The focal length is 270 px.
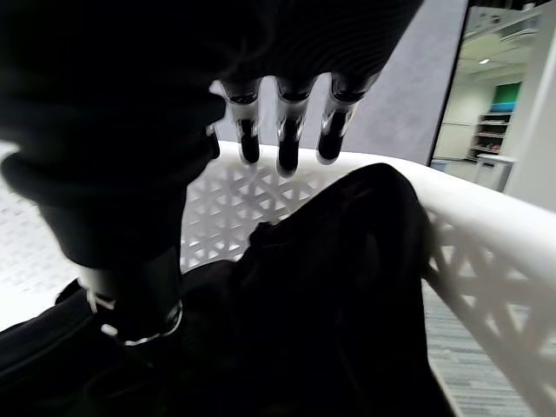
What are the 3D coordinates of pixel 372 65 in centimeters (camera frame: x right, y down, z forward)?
(3.0, -4.3, 7.6)

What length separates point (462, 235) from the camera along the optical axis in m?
0.101

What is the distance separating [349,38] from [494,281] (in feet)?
0.281

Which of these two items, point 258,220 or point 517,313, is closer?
point 517,313

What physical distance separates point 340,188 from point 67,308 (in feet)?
0.425

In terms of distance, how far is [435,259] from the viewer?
105 mm

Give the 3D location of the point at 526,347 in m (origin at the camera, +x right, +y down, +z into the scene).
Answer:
(0.074, 0.036, 0.077)

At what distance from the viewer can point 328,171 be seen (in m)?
0.191

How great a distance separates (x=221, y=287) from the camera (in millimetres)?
131

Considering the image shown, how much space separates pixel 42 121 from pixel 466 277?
0.130 metres

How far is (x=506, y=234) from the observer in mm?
88

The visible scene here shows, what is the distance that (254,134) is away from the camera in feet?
0.495

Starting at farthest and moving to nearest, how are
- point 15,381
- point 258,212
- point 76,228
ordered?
point 258,212
point 15,381
point 76,228

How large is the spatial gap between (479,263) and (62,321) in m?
0.147

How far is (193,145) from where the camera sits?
64mm

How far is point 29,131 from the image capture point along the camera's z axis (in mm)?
55

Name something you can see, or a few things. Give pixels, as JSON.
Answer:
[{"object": "basket", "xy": [486, 261]}, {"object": "dark laundry", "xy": [330, 304]}]

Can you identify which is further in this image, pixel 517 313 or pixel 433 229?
pixel 433 229
